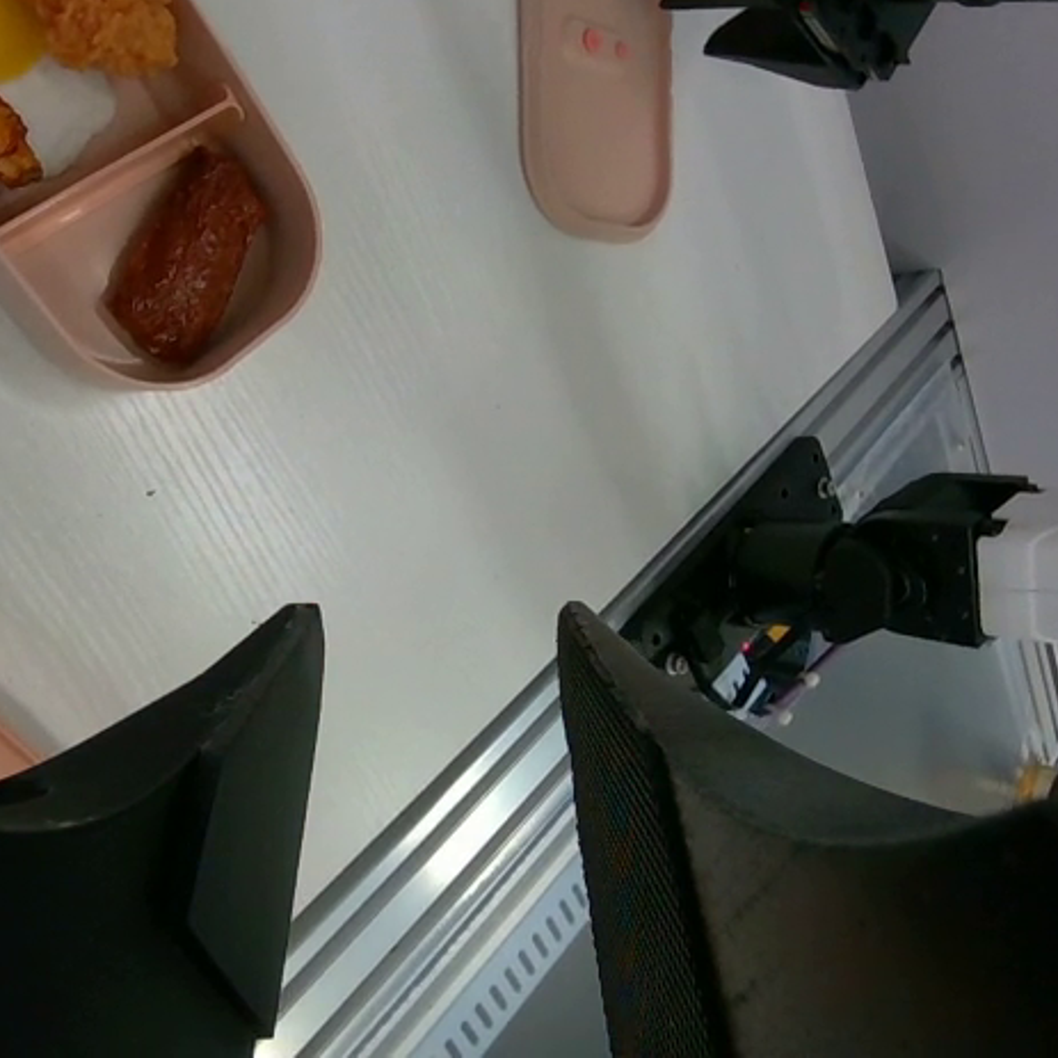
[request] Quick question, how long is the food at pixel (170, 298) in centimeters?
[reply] That's around 7 cm.
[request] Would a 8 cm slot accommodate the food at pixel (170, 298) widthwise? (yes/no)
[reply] Yes.
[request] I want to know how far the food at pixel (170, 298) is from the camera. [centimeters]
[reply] Roughly 31 cm.
